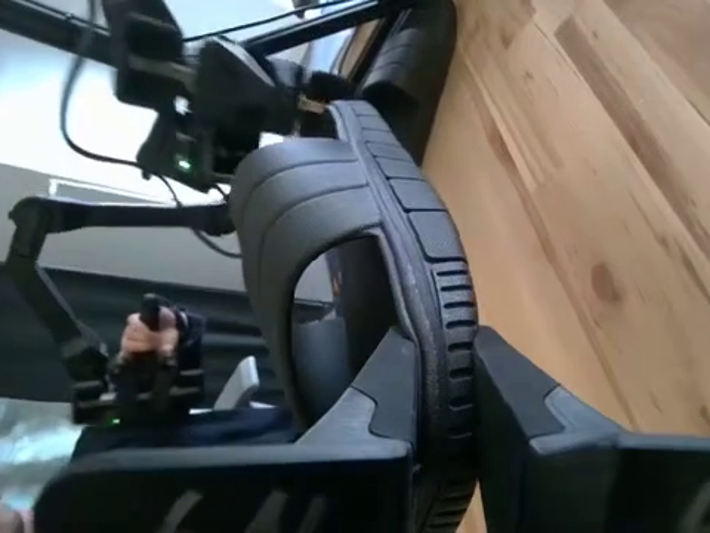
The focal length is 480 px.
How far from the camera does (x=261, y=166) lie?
13.4 cm

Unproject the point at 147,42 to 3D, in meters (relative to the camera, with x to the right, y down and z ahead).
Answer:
(-0.139, -0.151, 0.335)

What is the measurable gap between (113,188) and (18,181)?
1.162ft

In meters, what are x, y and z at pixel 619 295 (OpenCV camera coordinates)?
(0.181, 0.020, 0.313)

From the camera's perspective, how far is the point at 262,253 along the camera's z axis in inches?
4.97

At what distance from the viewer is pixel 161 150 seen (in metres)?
0.419

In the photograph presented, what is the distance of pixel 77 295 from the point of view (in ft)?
6.162

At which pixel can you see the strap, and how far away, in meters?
(303,196), 0.122 meters

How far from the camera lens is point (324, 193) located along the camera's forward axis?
0.395 feet

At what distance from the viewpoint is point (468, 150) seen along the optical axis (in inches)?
19.16

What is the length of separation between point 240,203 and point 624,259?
11.03 inches

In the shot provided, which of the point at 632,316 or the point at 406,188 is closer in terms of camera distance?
the point at 406,188

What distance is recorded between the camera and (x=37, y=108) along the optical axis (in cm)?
226.1

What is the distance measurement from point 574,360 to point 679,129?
172mm

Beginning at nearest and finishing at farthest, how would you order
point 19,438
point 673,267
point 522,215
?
point 673,267 < point 522,215 < point 19,438

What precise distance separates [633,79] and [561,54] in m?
0.084

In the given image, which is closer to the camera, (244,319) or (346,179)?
(346,179)

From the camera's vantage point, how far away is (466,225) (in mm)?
470
